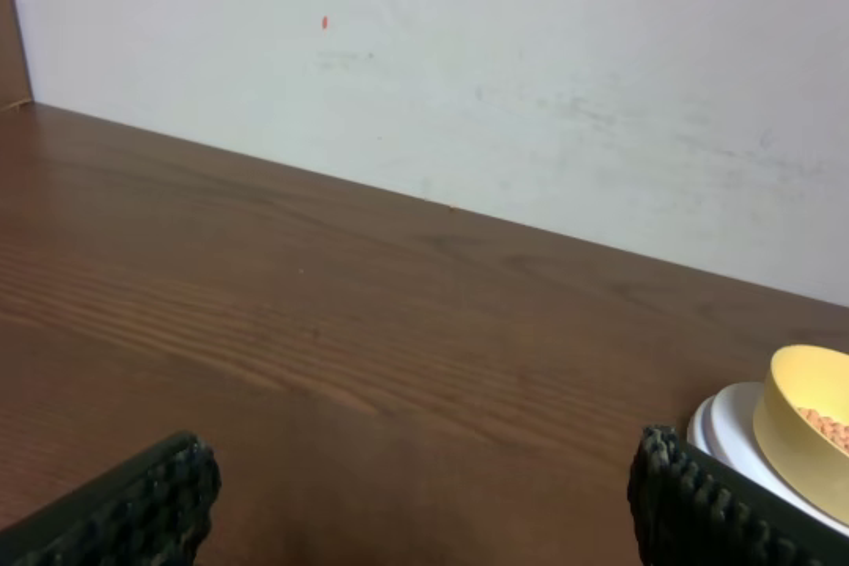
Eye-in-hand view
Q: The gripper needs to line up with the pale yellow bowl seen at column 821, row 379; what side-to-side move does that take?
A: 26.0 centimeters right
Q: Along the approach axis only, how far from the fingertips to the white scale seen at column 719, row 433?
A: 17.1 centimeters
Q: How far forward until the jaws are level with the pale yellow bowl seen at column 821, row 379?
A: 20.4 centimeters
Q: So is the white scale seen at column 719, row 433 left of the fingers, or right of them?
A: right
